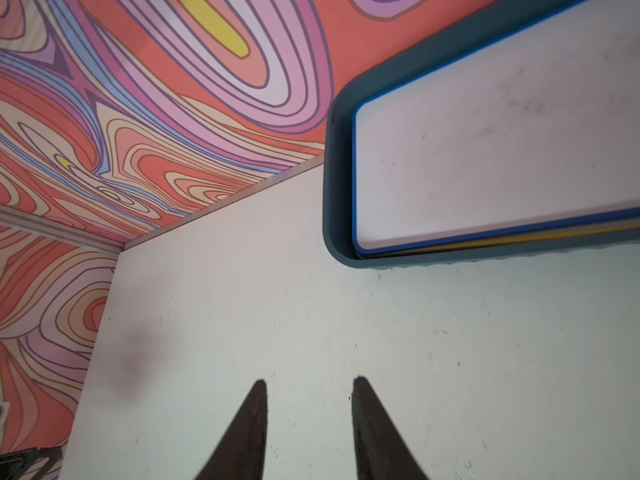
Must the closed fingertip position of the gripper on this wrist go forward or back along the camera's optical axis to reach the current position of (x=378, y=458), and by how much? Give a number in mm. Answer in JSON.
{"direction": "back", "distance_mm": 22}

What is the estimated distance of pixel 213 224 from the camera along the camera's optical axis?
58.1 centimetres

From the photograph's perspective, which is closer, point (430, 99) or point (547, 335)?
point (547, 335)

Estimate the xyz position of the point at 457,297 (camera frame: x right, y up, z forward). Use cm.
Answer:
(14.4, -5.6, 28.9)

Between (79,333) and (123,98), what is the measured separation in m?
0.65

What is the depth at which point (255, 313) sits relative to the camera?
433 millimetres

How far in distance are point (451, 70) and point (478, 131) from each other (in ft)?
0.30

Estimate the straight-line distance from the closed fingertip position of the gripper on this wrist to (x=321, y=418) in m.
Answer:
0.27

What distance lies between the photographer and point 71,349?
69.7 cm

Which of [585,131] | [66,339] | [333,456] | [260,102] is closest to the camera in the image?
[585,131]

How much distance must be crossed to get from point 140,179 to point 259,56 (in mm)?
383

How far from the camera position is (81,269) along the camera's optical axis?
0.75 metres

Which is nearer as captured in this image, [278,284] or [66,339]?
[278,284]

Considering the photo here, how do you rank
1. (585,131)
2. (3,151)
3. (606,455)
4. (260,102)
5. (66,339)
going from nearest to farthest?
1. (606,455)
2. (585,131)
3. (260,102)
4. (3,151)
5. (66,339)

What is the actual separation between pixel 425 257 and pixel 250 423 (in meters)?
0.21

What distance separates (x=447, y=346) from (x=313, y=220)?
244 millimetres

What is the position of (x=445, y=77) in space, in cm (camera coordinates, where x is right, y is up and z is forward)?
(15.1, 18.2, 32.7)

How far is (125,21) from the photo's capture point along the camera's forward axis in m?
0.31

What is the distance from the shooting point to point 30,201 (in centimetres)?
62.9

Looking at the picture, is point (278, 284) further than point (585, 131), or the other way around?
point (278, 284)

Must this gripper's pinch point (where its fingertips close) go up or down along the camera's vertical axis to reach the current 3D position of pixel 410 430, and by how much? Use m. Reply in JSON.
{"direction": "down", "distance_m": 0.128}

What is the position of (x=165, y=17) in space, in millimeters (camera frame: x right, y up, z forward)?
(-179, 241, 306)

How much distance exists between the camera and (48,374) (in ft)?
2.14

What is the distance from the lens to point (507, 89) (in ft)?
0.93

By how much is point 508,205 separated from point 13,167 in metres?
0.84

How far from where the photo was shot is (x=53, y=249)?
2.325 feet

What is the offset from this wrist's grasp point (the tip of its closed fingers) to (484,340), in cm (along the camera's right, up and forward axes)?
(16.1, -4.0, 17.1)
